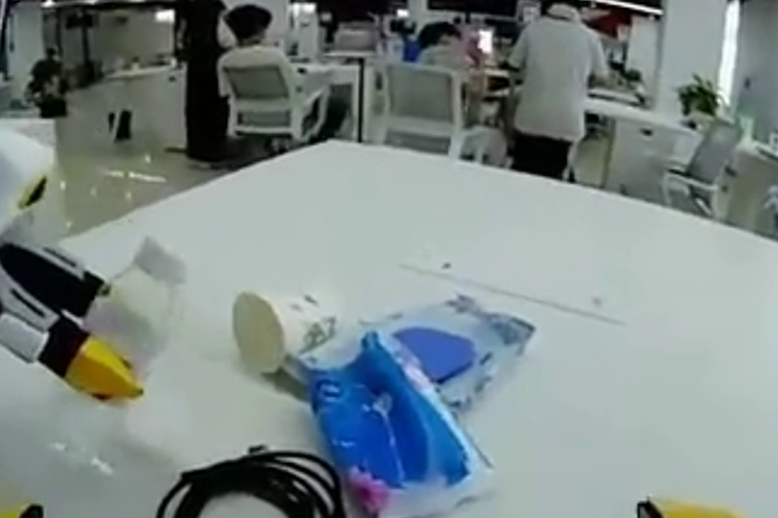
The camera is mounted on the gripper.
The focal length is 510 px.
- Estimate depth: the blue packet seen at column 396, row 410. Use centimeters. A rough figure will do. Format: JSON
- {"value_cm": 34}
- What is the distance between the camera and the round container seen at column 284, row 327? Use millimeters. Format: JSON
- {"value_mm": 410}
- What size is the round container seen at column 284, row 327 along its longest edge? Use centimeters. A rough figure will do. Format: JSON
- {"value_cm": 9}
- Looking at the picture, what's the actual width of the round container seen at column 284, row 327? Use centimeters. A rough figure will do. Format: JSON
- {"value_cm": 6}
